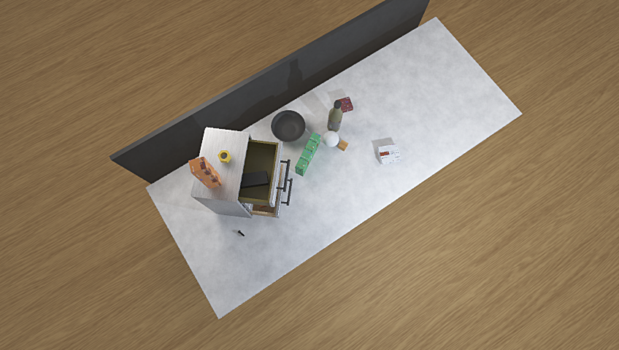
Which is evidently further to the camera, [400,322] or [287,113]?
[400,322]

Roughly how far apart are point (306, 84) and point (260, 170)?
0.69m

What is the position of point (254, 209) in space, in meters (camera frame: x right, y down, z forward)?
(-0.237, 0.149, 1.544)

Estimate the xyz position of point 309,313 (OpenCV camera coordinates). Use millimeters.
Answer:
(2, 823, 2136)

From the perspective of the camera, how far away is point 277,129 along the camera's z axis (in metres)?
1.65

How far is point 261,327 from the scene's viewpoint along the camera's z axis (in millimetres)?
2112

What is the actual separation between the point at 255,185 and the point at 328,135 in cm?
45.5

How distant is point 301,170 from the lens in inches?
59.83

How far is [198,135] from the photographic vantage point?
1627 mm

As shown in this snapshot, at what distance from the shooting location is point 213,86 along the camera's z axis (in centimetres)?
253.6

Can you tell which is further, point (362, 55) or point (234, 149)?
point (362, 55)

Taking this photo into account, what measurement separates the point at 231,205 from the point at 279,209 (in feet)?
0.84

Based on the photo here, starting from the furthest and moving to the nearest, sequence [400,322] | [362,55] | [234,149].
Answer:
[400,322] → [362,55] → [234,149]

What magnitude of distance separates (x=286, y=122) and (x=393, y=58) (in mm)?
621

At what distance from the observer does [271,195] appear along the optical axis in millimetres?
1222

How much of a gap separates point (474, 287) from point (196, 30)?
2585 millimetres

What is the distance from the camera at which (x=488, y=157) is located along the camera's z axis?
241.3cm

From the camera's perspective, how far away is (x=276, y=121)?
1640 mm

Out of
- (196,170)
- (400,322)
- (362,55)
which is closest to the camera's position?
(196,170)

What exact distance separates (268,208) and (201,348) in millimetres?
1107

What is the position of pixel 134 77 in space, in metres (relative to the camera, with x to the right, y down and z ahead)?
(-1.241, -0.692, 2.549)

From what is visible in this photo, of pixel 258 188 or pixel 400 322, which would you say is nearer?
pixel 258 188

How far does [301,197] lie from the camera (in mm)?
1573
